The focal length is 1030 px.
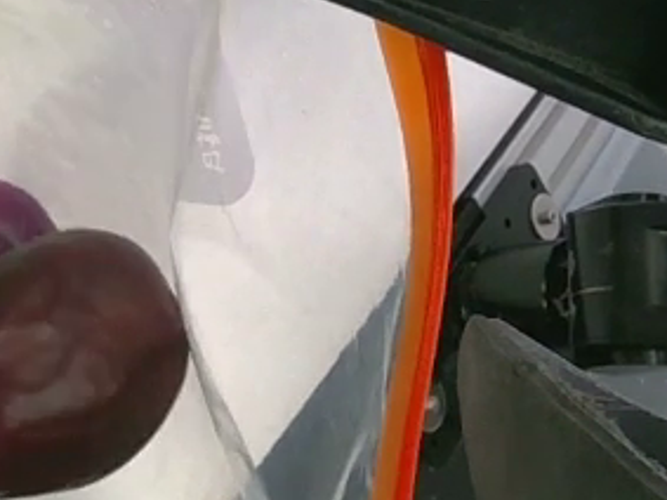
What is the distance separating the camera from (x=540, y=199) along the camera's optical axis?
2.033ft

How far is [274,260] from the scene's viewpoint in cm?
50.0

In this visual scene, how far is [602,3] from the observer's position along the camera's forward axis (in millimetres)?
167

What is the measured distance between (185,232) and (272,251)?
0.174 feet

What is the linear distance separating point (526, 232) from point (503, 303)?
0.219ft

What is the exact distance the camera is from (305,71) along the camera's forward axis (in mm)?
530

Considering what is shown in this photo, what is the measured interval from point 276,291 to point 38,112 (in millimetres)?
148

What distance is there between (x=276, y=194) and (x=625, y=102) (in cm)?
34.3

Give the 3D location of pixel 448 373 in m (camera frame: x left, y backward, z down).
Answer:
(-0.059, -0.554, 0.065)

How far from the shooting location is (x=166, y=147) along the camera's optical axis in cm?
46.1

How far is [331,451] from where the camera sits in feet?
1.67

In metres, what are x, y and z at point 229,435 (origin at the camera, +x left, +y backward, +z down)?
(0.049, -0.468, 0.084)

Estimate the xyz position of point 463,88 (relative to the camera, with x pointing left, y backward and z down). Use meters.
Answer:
(-0.077, -0.629, -0.098)

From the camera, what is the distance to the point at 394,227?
0.56m

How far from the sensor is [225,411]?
1.533 ft

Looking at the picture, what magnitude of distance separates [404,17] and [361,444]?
0.38m

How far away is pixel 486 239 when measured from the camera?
589mm

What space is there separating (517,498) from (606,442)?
0.083 ft
